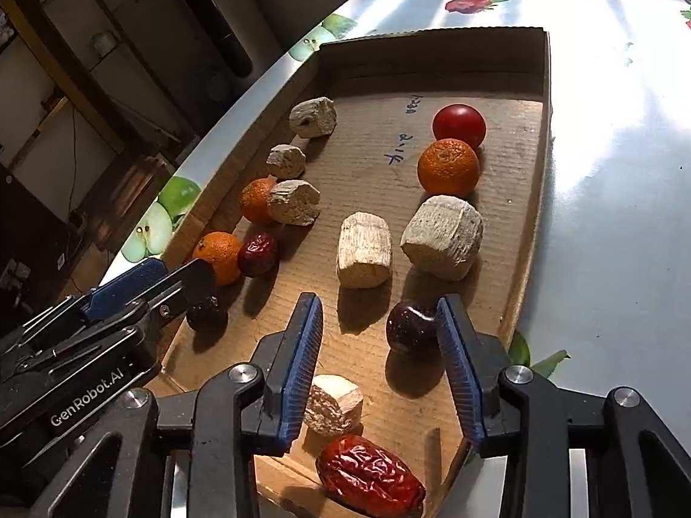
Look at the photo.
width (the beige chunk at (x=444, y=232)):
0.03 metres
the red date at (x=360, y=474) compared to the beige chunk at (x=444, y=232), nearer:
the red date
